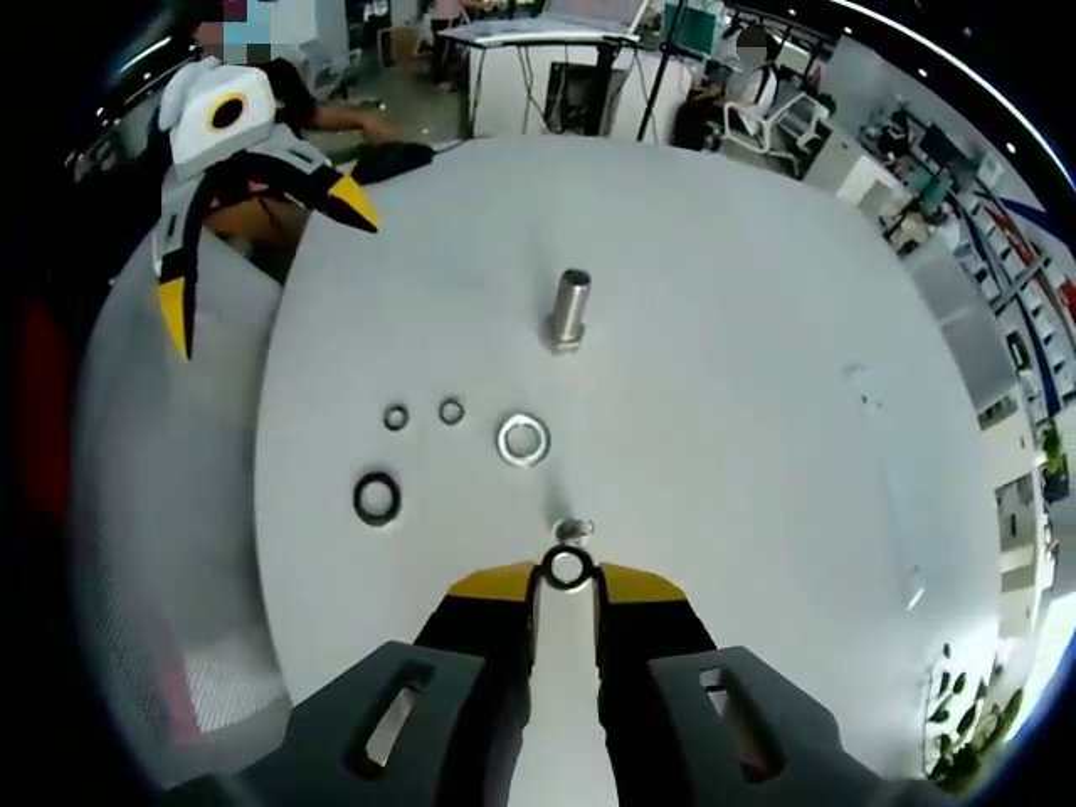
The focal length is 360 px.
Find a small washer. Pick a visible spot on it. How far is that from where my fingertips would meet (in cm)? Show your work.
Where the fingertips would meet: pixel (561, 573), depth ~ 12.5 cm
Small washer: pixel (522, 421), depth ~ 23.5 cm
Ahead = object depth - fingertip depth = 23.5 - 12.5 = 11.0 cm
Right of the fingertips ~ -2.3 cm
Down from the fingertips ~ -5.5 cm
Total distance = sqrt(ahead**2 + right**2 + down**2) = sqrt(11.0**2 + (-2.3)**2 + (-5.5)**2) = 12.5 cm
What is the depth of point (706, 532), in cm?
21.8
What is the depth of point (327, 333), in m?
0.250
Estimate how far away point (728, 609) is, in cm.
19.6
